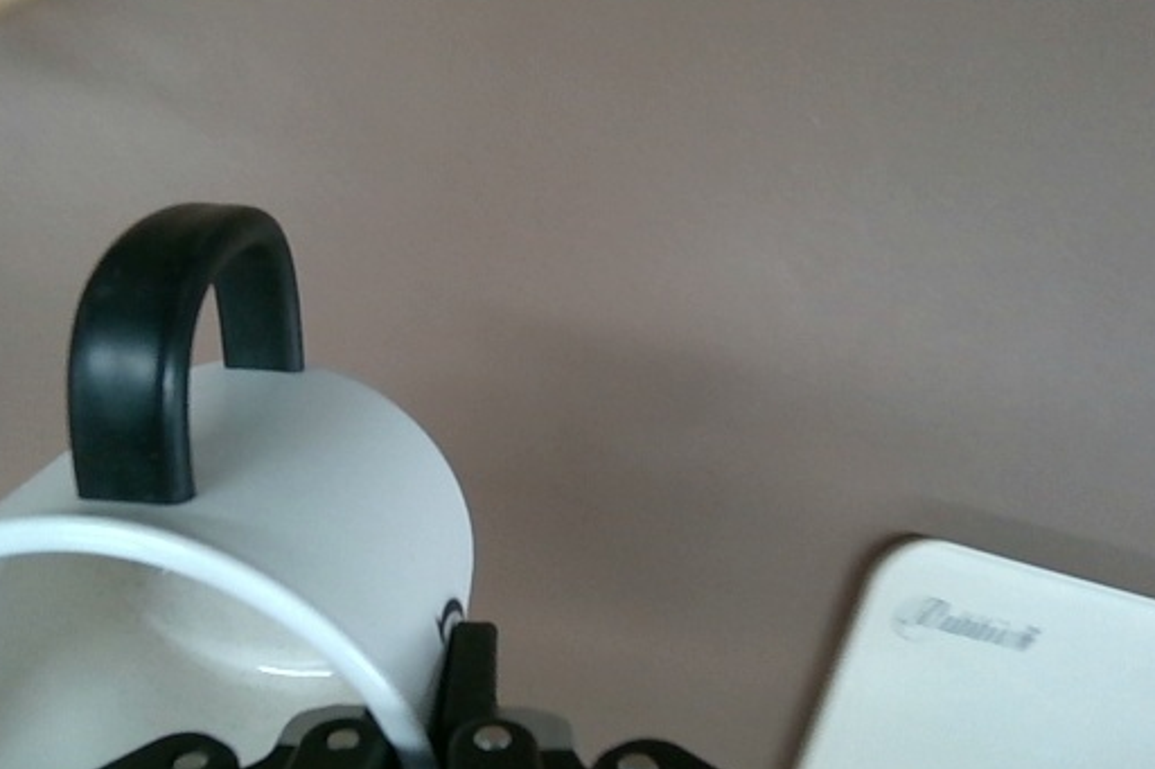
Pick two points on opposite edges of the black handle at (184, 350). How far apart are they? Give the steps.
Physical size ≈ 4.3 cm
Edges: (184, 206), (184, 499)
Size in the image = 499 − 206 = 293 px
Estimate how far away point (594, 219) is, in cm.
44.3
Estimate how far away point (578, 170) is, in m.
0.438
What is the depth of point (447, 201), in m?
0.434
